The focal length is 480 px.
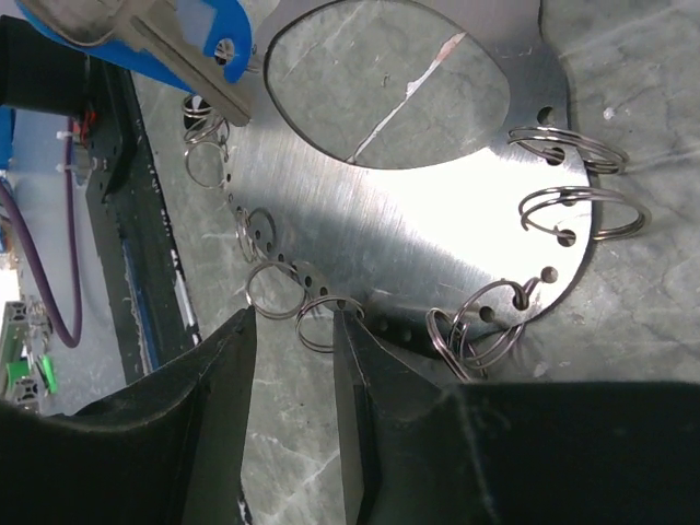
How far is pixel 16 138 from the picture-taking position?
68.4 cm

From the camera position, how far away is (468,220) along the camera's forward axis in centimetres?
12.8

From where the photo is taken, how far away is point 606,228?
0.105 meters

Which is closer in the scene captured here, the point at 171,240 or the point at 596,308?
the point at 596,308

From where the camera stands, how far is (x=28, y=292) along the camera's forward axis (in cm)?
64.0

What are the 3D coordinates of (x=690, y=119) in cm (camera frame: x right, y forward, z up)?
(6.4, 9.4, 2.7)

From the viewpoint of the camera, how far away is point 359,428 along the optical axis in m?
0.073

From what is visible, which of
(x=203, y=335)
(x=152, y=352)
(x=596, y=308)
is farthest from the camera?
(x=152, y=352)

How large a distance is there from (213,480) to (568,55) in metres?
0.116

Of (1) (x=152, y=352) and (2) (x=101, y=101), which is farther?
(2) (x=101, y=101)

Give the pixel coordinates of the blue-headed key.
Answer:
(181, 60)

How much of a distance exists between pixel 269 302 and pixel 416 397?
130 mm

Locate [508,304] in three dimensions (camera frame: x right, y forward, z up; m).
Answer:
(0.039, 0.121, -0.010)

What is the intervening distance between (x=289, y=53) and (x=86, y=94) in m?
0.235

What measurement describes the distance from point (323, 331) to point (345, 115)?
7.7 cm

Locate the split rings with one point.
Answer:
[580, 213]

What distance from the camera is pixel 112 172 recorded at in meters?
0.320

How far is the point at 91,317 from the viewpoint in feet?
1.303

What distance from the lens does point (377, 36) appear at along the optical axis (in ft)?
0.492
